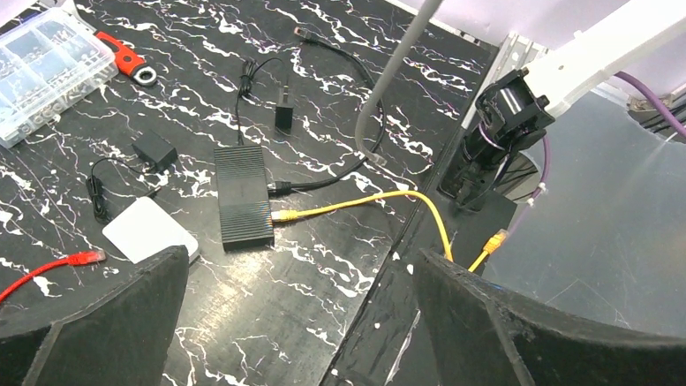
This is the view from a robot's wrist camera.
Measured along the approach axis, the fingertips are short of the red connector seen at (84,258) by 16.9 cm.
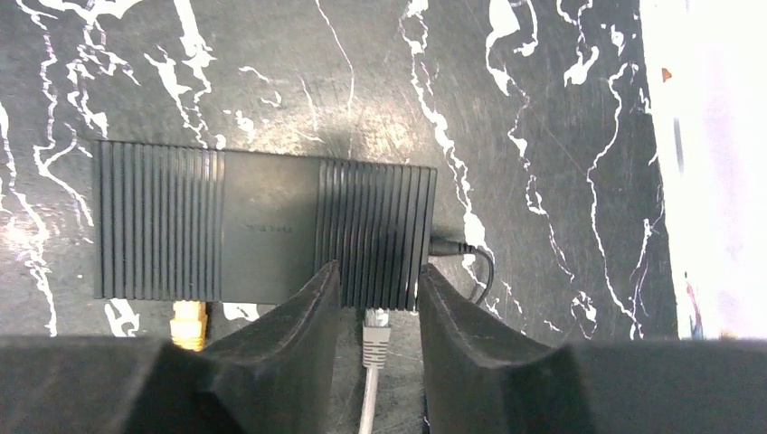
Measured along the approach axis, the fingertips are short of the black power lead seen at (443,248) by 3.6 cm.
